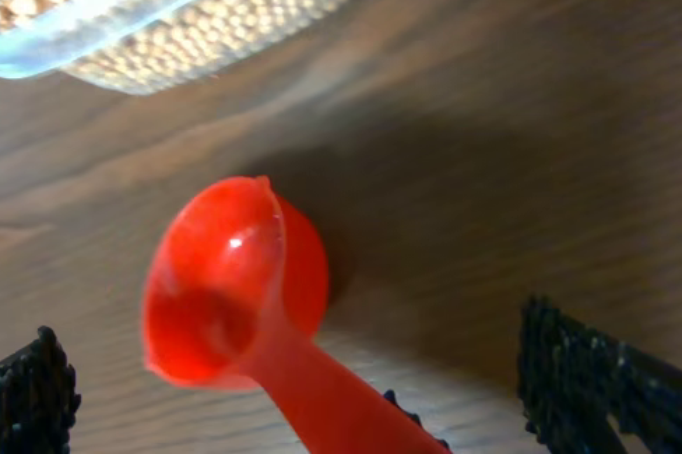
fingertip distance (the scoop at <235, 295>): 7 cm.
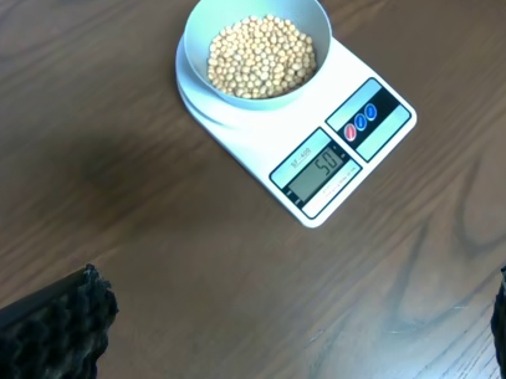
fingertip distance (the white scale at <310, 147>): 27 cm.
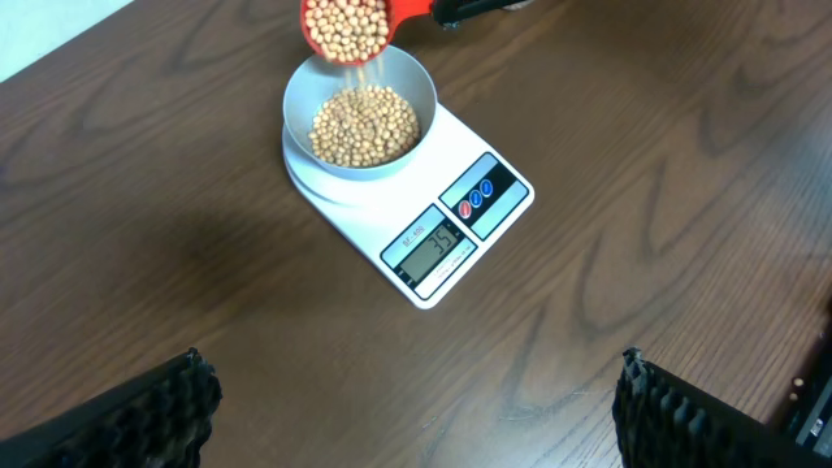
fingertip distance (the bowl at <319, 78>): 32 cm.
